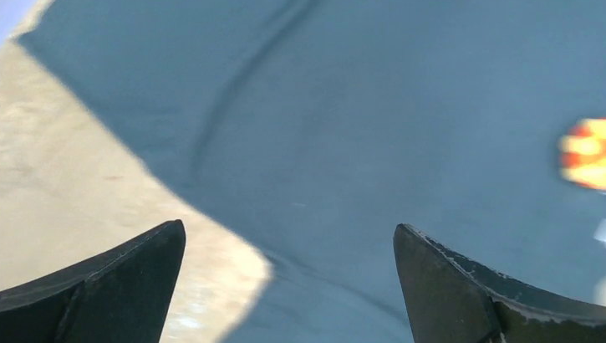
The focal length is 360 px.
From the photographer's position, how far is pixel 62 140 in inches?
14.76

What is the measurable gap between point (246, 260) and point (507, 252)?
10.17 inches

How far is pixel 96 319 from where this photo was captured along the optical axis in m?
0.086

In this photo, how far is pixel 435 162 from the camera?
35.1 cm

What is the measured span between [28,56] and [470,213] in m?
0.479

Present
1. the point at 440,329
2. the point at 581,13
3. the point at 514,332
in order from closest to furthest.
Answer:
the point at 514,332 < the point at 440,329 < the point at 581,13

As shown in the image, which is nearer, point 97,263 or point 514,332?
point 514,332

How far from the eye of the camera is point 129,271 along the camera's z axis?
101 mm

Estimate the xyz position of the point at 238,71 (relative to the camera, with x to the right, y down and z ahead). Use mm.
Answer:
(-65, -100, 363)

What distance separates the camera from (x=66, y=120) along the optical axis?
374mm

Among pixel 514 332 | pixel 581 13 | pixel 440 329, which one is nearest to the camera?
pixel 514 332

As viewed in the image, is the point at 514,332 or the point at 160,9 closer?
the point at 514,332

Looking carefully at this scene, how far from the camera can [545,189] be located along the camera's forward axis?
0.345 meters

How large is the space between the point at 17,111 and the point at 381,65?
1.245 feet

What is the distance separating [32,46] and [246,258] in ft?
1.036

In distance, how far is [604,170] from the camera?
33.3 centimetres

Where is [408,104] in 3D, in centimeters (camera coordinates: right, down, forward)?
(10.3, -6.5, 35.2)

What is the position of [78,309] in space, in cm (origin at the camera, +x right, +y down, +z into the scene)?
(-4.9, 3.0, 7.9)

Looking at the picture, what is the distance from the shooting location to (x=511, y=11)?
0.344 m

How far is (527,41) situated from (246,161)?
29.7cm

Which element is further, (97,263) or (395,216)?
(395,216)

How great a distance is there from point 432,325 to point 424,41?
31.2 cm

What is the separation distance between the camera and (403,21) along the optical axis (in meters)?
0.351
